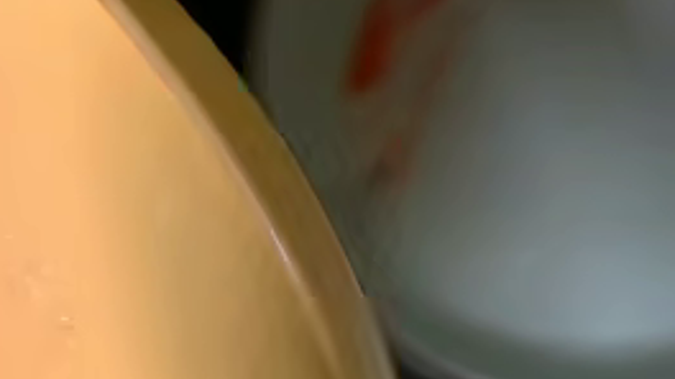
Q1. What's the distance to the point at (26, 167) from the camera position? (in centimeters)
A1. Estimated at 9.8 centimetres.

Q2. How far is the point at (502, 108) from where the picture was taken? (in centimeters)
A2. Somewhere near 25.3 centimetres.

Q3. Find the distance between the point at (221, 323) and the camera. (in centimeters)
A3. About 9.2 centimetres.

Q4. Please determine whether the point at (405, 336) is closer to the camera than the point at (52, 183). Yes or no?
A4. No.

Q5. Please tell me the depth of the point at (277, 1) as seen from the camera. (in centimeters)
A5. Maybe 24.0 centimetres.

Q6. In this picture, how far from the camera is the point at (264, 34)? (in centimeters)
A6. About 24.1 centimetres from the camera.

